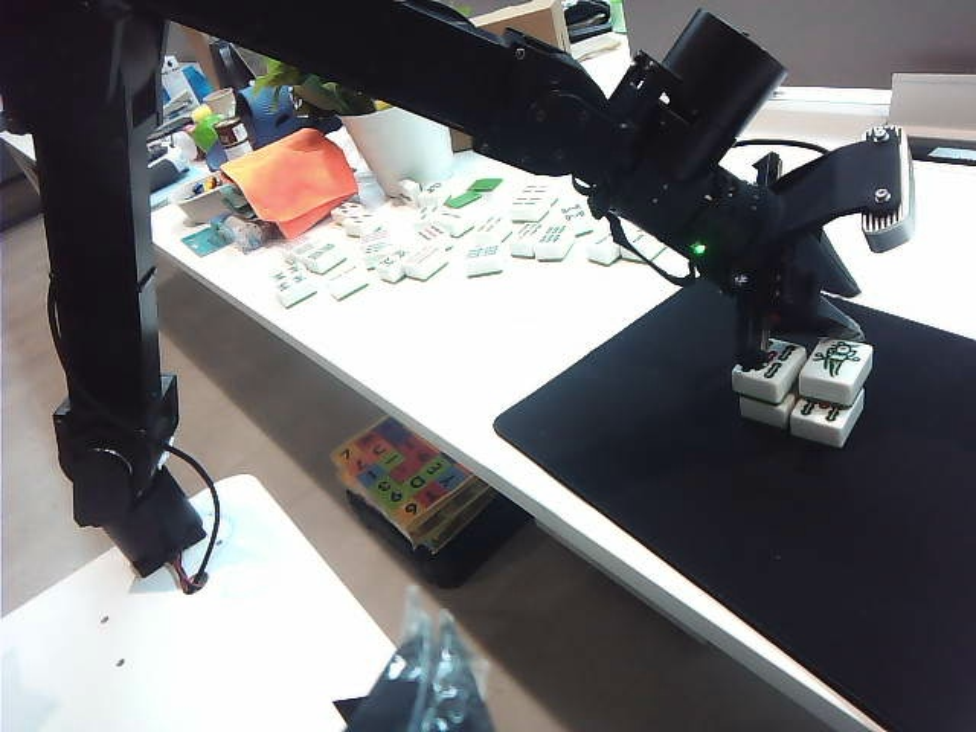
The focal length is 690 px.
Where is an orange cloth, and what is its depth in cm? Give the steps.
Location: (298, 176)
Edges: (251, 207), (339, 148)
Apparent size = √((339 - 251)² + (207 - 148)²) = 106 px
Physical size ≈ 15.9 cm
Distance from the camera = focal length × physical size / apparent size = 690 × 15.9 / 106 = 103.5 cm
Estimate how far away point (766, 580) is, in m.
0.396
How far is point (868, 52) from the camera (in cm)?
82.8
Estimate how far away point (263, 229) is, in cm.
104.1
